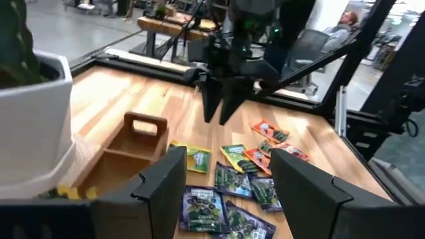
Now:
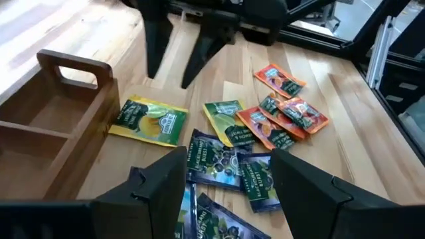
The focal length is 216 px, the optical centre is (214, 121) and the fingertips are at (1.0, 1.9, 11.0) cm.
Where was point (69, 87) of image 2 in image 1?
[137, 134]
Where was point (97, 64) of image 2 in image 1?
[160, 119]
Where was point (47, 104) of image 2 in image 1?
[123, 145]
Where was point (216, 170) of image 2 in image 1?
[235, 186]
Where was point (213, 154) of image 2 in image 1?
[231, 177]
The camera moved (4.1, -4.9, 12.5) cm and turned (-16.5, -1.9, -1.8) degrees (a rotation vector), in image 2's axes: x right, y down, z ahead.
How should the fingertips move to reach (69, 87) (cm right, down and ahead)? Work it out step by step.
In image 1: (137, 134)
Lens distortion: small
Corrected for the turn = (137, 134) rotated by (16.5, 1.9, 1.8) degrees = (144, 69)
Shift in x = 144 - 69 = 75 px
Pixels from centre = 144 - 214 = -70 px
Depth = (focal length * move right - pixels from centre * move ahead) / shift = (216 * 4.1 - (-70) * 12.5) / 75 = (885.6 - (-875)) / 75 = 1760.6 / 75 = 23.5 cm
Right of the camera = (x - centre x) * depth / focal length = (69 - 214) * 23.5 / 216 = -15.8 cm
Down from the camera = (y - centre y) * depth / focal length = (87 - 121) * 23.5 / 216 = -3.7 cm
From the fingertips = (right, down, depth) - fingertips = (-15.8, -3.7, 23.5) - (1.0, 1.9, 11.0) = (-16.8, -5.6, 12.5) cm
Would the fingertips close on that exact spot? no
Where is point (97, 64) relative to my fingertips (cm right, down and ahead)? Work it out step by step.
In image 1: (160, 119)
Lens distortion: small
Corrected for the turn = (160, 119) rotated by (16.5, 1.9, 1.8) degrees = (166, 53)
Shift in x = 166 - 97 = 69 px
Pixels from centre = 166 - 214 = -48 px
Depth = (focal length * move right - pixels from centre * move ahead) / shift = (216 * 4.1 - (-48) * 12.5) / 69 = (885.6 - (-600)) / 69 = 1485.6 / 69 = 21.5 cm
Right of the camera = (x - centre x) * depth / focal length = (97 - 214) * 21.5 / 216 = -11.6 cm
Down from the camera = (y - centre y) * depth / focal length = (64 - 121) * 21.5 / 216 = -5.7 cm
From the fingertips = (right, down, depth) - fingertips = (-11.6, -5.7, 21.5) - (1.0, 1.9, 11.0) = (-12.6, -7.6, 10.5) cm
Would the fingertips close on that exact spot? no
